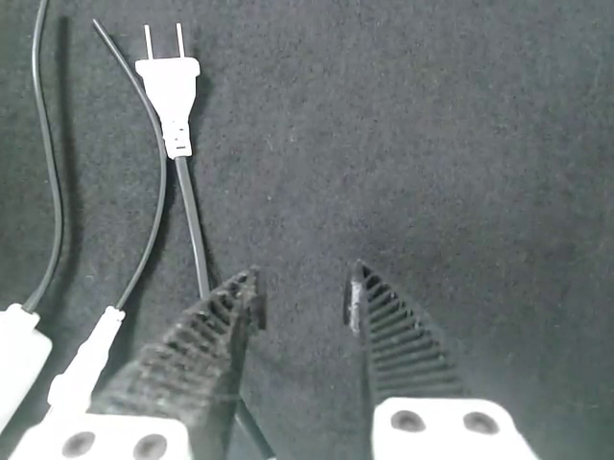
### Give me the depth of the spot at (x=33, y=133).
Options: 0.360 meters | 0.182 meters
0.182 meters

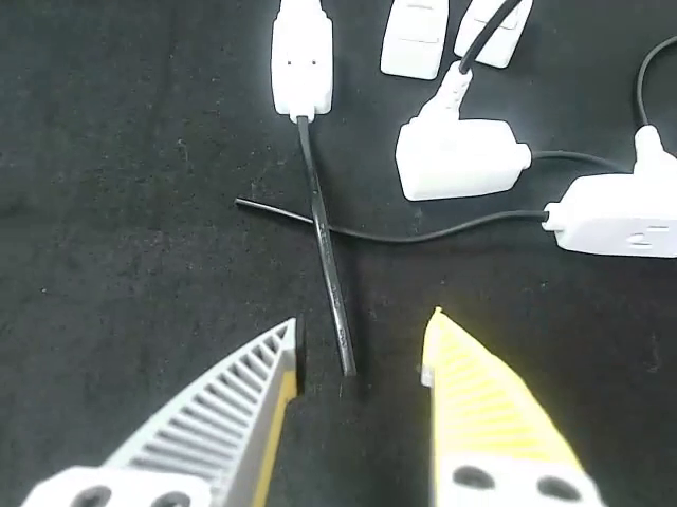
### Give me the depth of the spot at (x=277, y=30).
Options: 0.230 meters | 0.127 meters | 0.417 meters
0.230 meters

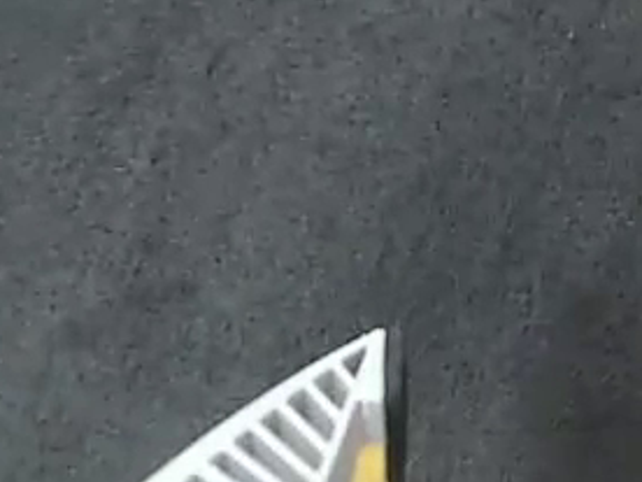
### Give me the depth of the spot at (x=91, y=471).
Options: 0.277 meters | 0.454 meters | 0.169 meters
0.169 meters

